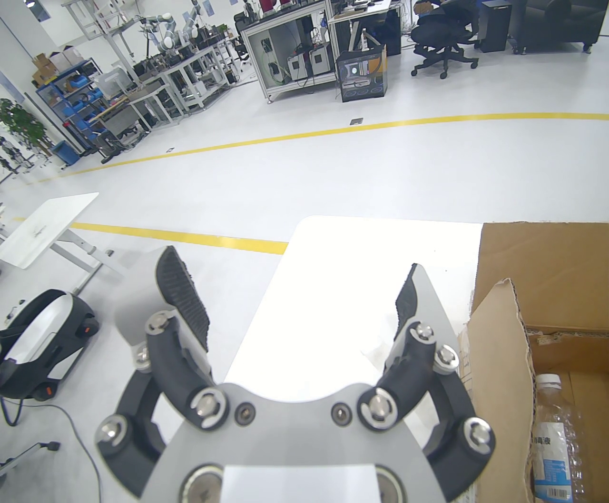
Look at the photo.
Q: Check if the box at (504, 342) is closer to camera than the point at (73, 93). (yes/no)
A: yes
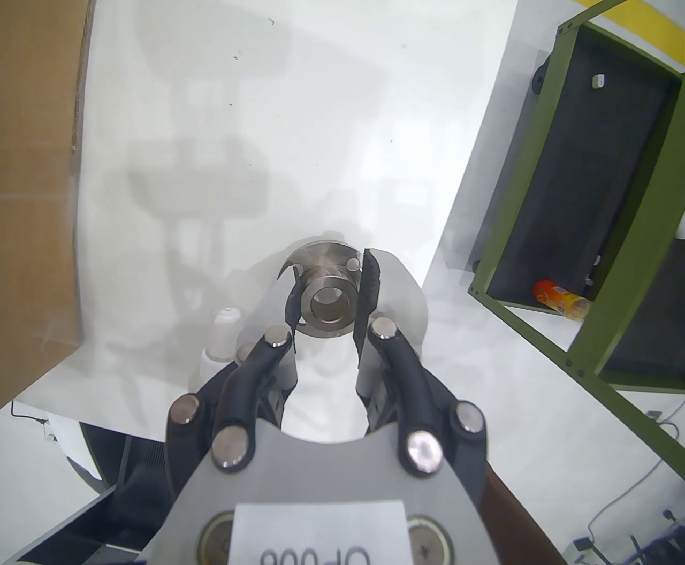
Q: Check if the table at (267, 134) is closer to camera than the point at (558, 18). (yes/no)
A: yes
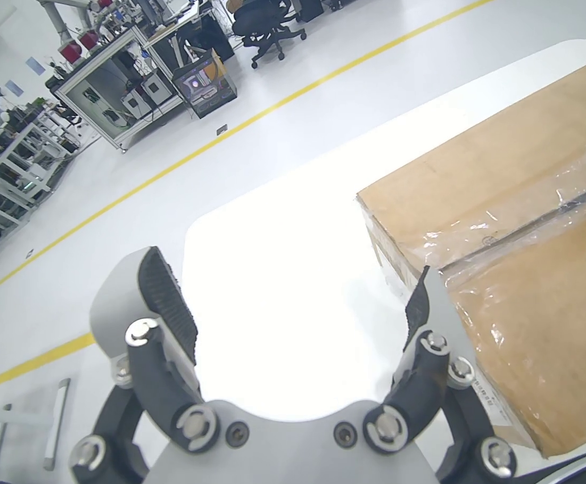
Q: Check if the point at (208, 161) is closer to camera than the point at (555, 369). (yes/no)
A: no
